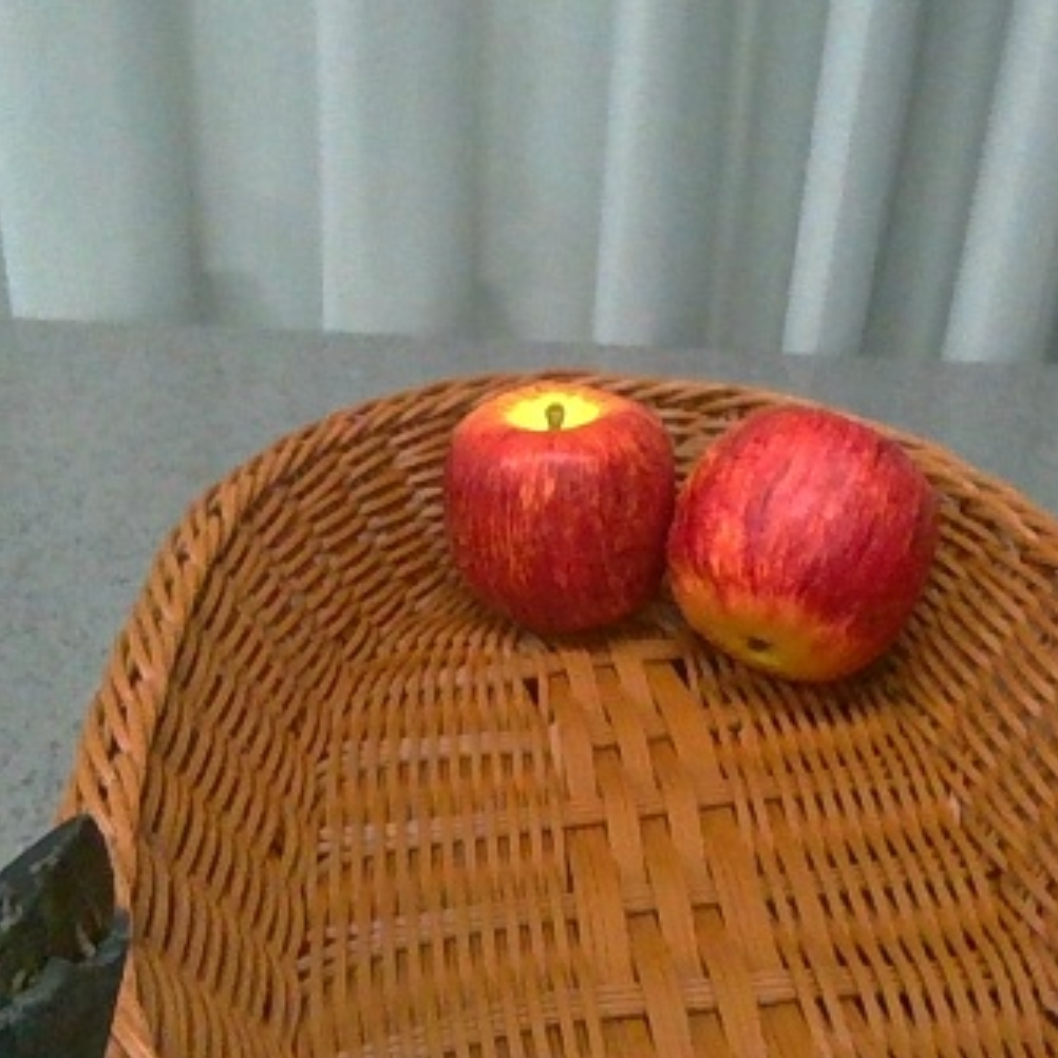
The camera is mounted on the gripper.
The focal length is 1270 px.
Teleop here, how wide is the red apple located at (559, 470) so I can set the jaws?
Probably around 6.3 cm.

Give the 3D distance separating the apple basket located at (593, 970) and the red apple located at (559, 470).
My estimate is 13.1 cm.

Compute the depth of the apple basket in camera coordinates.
Roughly 27.2 cm from the viewpoint.

